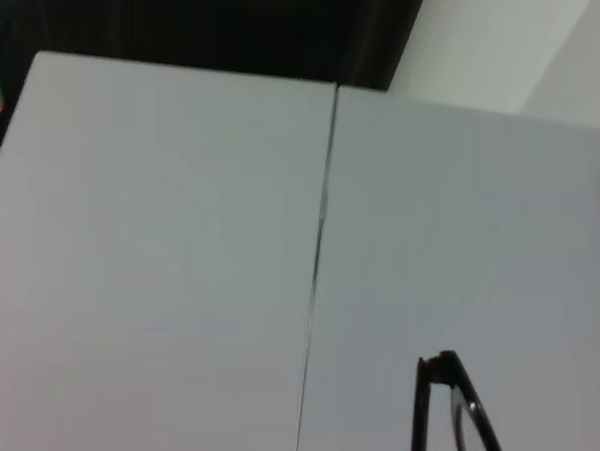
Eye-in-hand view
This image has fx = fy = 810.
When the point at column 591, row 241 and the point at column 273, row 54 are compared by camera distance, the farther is the point at column 273, row 54.
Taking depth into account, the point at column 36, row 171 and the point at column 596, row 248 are 60.7 cm apart.
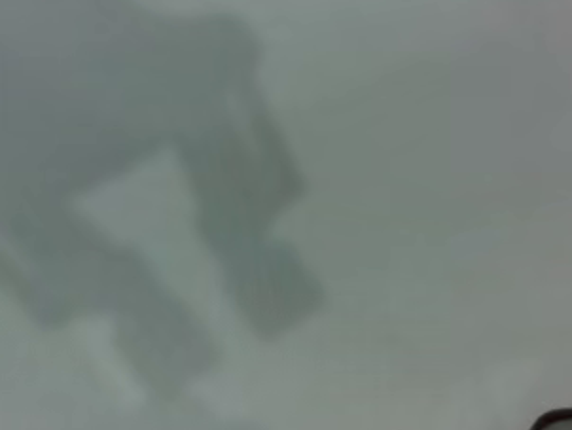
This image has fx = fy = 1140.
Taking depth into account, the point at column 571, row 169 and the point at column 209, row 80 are 9.0 cm apart.
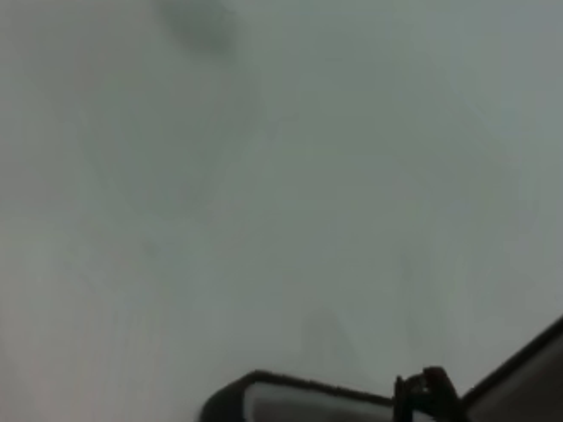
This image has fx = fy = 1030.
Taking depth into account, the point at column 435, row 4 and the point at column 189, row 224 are 17.4 cm apart.
